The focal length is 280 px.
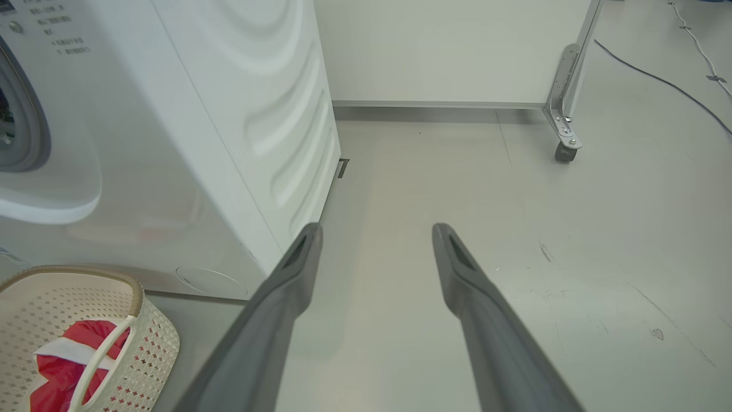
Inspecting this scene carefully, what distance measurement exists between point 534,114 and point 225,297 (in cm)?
96.4

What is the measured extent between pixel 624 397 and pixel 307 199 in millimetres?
577

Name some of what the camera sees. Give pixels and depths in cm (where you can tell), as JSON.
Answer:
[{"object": "caster", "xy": [565, 153], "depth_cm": 66.3}, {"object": "basket", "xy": [157, 343], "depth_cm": 39.0}, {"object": "white wall panel", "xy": [445, 51], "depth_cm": 68.7}, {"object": "dark cable", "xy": [657, 77]}, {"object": "washing machine", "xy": [240, 114], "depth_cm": 32.2}]

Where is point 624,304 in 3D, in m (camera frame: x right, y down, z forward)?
(0.437, 0.131, 0.449)

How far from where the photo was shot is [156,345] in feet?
1.28

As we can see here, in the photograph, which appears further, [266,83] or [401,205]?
[401,205]

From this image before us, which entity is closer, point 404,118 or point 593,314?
point 593,314

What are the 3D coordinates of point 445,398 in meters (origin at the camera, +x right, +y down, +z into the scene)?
(0.115, 0.240, 0.385)

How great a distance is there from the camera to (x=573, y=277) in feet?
1.61

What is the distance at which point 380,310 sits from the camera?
481 mm

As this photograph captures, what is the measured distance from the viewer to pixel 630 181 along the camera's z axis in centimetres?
63.2

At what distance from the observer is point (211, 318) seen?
49.1cm

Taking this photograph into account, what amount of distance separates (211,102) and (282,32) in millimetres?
220

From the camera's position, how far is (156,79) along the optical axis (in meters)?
0.21

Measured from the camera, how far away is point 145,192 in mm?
289

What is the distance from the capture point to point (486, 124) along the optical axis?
836mm

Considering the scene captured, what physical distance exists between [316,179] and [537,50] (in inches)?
23.76

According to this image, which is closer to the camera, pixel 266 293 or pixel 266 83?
pixel 266 293
